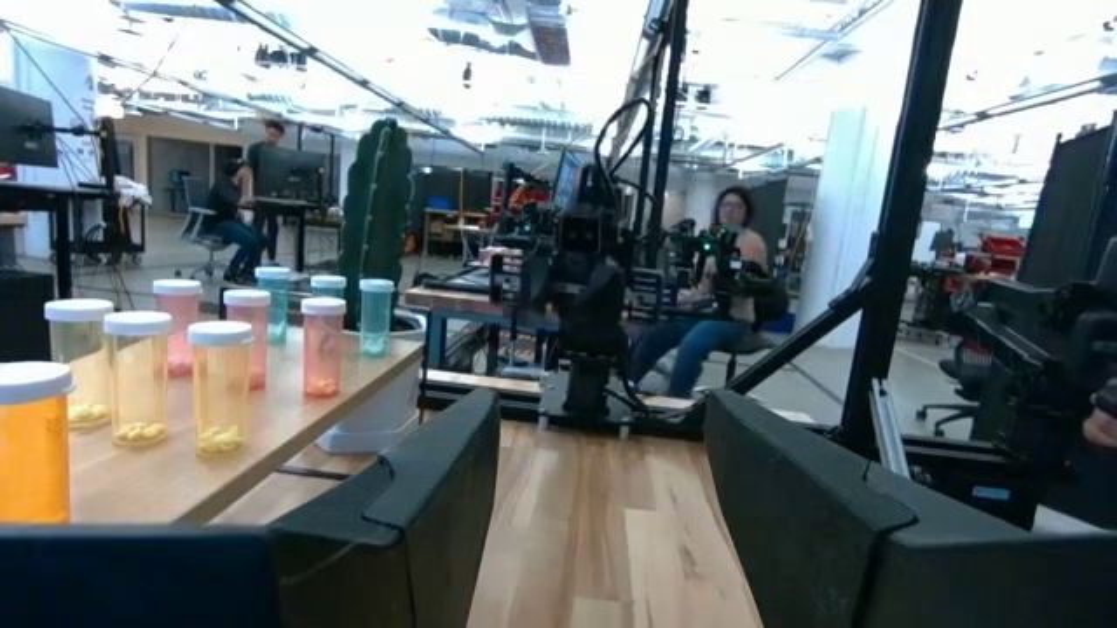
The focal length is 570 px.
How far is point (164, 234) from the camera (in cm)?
474.5
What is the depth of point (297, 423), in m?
0.32
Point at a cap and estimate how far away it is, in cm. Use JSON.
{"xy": [67, 311], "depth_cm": 27.0}
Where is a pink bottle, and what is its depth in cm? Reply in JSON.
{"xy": [177, 290], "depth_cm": 36.1}
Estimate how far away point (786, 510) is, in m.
0.08
